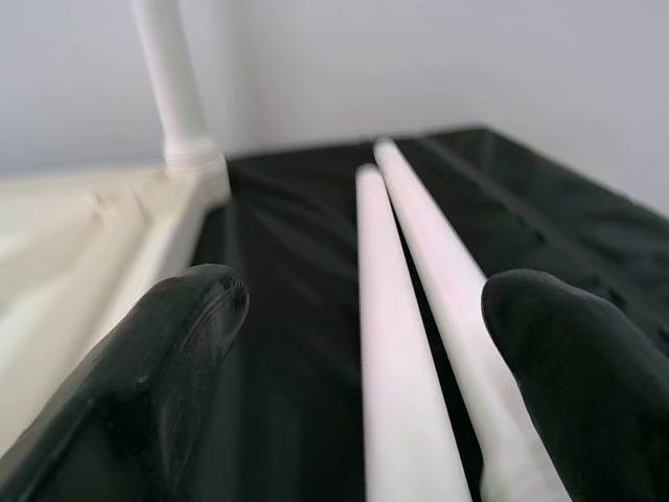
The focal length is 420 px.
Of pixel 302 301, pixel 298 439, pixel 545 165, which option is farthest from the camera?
pixel 545 165

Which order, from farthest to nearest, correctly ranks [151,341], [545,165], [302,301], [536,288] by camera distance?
[545,165] > [302,301] > [536,288] > [151,341]

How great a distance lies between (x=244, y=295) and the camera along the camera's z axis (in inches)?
4.01

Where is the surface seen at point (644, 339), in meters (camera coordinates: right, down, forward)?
(0.049, 0.015, 0.066)

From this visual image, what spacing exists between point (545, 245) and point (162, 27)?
311 millimetres

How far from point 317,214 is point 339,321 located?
13.1 cm

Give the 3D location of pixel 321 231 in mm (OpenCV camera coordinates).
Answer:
(-8, -10, 299)

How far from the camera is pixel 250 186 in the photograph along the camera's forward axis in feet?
1.25

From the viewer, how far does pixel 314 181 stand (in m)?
0.39

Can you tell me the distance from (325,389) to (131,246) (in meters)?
0.14

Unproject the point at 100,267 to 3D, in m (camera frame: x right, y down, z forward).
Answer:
(-0.125, 0.012, 0.228)

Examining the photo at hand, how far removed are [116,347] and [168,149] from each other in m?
0.32

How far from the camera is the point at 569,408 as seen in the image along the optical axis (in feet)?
0.23

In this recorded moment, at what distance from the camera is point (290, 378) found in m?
0.17

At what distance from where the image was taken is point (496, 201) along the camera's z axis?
0.33 m

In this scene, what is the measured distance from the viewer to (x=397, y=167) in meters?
0.34

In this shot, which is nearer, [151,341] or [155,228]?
[151,341]

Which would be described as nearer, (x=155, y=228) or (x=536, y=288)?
(x=536, y=288)

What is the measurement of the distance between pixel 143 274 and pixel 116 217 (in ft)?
0.32

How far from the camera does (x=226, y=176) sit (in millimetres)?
357

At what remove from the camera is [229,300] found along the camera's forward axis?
90mm

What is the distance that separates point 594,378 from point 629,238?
0.25m

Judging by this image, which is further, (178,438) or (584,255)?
(584,255)
